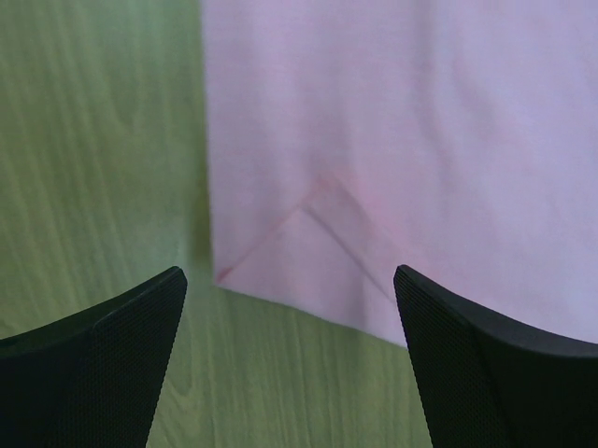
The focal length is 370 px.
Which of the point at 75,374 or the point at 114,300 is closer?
the point at 75,374

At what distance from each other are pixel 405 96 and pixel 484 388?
0.14 metres

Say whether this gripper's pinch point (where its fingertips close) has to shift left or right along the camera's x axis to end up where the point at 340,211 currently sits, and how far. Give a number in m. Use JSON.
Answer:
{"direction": "right", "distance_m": 0.026}

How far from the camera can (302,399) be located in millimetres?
223

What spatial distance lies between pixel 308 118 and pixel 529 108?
113 millimetres

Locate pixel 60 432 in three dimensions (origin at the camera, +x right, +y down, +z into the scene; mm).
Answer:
(-49, 42, 75)

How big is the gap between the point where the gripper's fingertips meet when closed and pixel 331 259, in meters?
0.06

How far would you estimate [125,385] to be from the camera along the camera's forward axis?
0.10m

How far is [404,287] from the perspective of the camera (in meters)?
0.14

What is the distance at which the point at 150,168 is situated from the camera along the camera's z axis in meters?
0.18

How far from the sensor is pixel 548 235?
0.21 m

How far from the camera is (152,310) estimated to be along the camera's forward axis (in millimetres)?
118

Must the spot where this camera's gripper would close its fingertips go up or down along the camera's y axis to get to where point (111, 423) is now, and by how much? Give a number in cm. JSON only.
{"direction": "down", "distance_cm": 3.1}

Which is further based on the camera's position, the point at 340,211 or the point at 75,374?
the point at 340,211

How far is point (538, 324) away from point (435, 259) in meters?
0.08

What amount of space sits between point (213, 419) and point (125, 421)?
0.449ft

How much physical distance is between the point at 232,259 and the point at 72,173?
0.286 feet

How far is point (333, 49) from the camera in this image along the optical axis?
171mm

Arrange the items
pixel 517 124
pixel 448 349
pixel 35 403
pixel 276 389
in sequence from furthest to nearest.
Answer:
1. pixel 276 389
2. pixel 517 124
3. pixel 448 349
4. pixel 35 403

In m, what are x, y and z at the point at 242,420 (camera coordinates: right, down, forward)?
(-0.036, 0.118, 0.223)

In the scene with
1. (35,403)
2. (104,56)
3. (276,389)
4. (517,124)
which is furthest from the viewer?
(276,389)

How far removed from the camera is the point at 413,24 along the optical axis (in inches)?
6.73

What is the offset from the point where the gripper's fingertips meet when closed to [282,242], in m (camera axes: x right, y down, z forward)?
(-0.004, -0.011, 0.045)

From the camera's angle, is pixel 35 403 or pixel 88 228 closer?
pixel 35 403

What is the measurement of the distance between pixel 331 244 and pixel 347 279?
0.02 m

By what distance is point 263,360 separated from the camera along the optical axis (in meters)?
0.21

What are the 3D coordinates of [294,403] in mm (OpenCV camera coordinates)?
(-4, 108, 223)
